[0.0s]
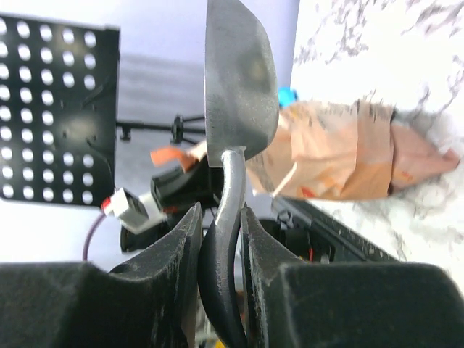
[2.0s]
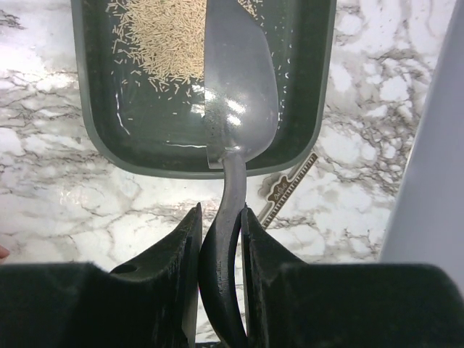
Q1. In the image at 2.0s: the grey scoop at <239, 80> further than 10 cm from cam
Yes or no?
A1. yes

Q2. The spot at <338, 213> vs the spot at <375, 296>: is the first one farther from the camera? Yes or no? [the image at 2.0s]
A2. yes

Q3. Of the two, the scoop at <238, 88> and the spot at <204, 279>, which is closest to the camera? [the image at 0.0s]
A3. the spot at <204, 279>

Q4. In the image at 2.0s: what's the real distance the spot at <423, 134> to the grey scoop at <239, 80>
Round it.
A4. 49 cm

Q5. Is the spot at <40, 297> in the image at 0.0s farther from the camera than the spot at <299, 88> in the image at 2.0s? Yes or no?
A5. no

